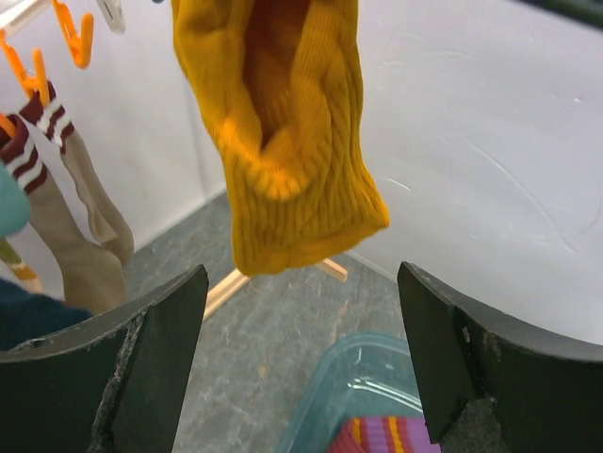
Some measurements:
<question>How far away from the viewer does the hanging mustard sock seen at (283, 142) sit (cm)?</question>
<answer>The camera is separated from the hanging mustard sock seen at (283, 142) by 11.3 centimetres.</answer>
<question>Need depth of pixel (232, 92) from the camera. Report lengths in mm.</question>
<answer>From the lens, pixel (232, 92) is about 103 millimetres away.</answer>
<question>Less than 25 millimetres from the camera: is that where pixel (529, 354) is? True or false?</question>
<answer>False</answer>
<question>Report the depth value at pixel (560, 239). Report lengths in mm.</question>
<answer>Relative to the camera, pixel (560, 239) sits at a depth of 487 millimetres.</answer>
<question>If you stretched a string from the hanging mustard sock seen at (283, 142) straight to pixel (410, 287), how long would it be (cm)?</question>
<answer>Pixel (410, 287) lies at a distance from the hanging mustard sock seen at (283, 142) of about 6.8 centimetres.</answer>
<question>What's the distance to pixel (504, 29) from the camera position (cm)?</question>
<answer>Measured from the camera, pixel (504, 29) is 39.9 centimetres away.</answer>
